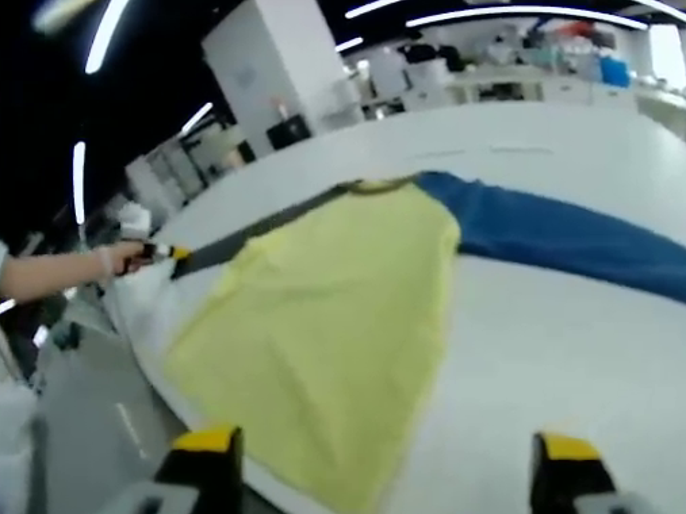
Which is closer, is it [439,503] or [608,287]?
[439,503]

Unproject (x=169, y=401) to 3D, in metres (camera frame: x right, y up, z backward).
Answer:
(-0.213, -0.157, -0.259)

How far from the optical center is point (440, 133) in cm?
64.2

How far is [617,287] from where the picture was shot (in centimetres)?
14.7

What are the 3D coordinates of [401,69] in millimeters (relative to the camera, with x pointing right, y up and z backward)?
(433, 1682, -2077)

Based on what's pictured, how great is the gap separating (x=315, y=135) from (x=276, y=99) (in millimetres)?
609

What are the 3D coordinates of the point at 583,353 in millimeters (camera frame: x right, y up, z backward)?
(156, -58, -127)

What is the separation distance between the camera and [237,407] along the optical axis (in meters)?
0.213

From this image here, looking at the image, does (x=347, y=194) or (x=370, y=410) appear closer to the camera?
(x=370, y=410)

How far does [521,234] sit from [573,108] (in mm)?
792

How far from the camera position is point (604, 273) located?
0.162 metres

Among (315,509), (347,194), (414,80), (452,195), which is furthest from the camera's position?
(414,80)

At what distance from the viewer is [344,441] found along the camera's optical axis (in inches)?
6.06

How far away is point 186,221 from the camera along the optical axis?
1.171m

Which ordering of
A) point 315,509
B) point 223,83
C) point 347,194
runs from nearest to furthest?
point 315,509 → point 347,194 → point 223,83

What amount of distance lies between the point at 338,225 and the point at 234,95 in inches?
129.33

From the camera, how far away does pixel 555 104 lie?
662 mm

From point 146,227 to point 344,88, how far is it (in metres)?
2.492

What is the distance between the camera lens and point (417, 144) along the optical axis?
618 millimetres

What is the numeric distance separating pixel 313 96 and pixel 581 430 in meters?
3.186

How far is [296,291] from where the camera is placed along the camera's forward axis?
1.022ft

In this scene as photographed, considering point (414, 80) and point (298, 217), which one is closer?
point (298, 217)

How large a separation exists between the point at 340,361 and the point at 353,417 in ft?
0.167
